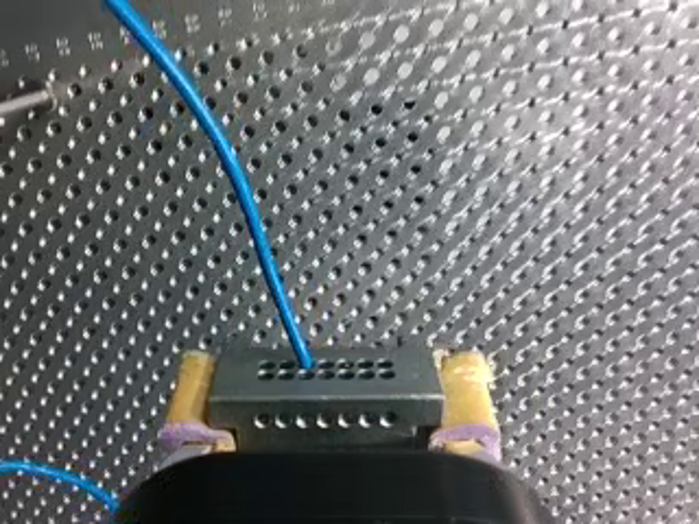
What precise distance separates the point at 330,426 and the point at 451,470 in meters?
0.035

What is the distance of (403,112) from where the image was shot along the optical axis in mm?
404

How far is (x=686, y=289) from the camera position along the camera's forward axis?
1.457ft

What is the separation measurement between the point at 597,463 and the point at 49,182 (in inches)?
17.19

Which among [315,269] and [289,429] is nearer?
[289,429]

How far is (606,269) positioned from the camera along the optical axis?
1.442ft

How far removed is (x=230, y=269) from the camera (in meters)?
0.445

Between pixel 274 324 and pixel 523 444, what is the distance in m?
0.206

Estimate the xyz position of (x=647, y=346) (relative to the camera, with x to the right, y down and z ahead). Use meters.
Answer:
(0.205, 0.058, 0.460)

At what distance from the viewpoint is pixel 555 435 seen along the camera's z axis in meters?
0.488

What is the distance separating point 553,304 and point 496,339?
0.045 meters

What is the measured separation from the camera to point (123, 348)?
466 mm

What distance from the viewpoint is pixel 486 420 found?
4.58 inches

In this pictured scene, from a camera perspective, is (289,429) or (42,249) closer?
(289,429)

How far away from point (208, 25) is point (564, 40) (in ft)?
0.676

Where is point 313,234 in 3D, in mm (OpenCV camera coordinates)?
(-24, -18, 435)

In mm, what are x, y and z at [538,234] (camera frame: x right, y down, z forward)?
(122, -18, 431)

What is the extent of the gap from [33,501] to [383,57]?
0.434m

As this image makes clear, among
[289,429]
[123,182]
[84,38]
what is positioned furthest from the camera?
[123,182]

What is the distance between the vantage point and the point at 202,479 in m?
0.080

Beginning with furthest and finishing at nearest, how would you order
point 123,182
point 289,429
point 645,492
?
point 645,492 > point 123,182 > point 289,429

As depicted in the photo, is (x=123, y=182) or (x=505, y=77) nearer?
(x=505, y=77)

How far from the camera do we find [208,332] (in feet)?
1.511
